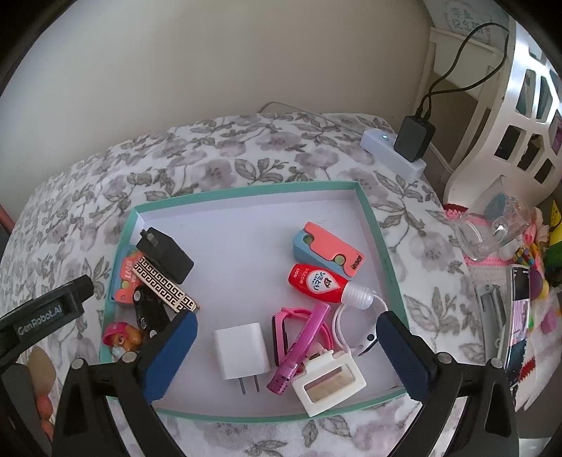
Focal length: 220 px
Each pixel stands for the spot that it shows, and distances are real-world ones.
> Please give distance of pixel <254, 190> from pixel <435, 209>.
Straight line: 26.1 cm.
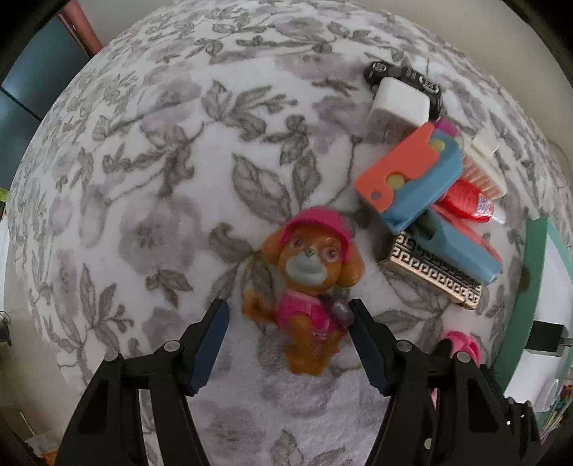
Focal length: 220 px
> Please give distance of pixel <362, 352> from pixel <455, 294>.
Straight line: 7.3 cm.
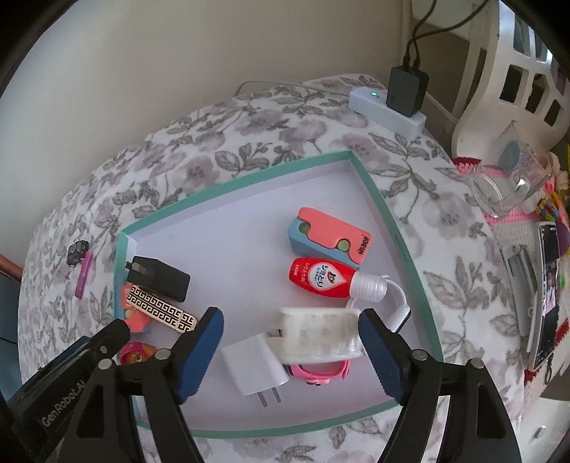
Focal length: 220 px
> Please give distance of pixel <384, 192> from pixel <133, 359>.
Straight line: 30.6 cm.
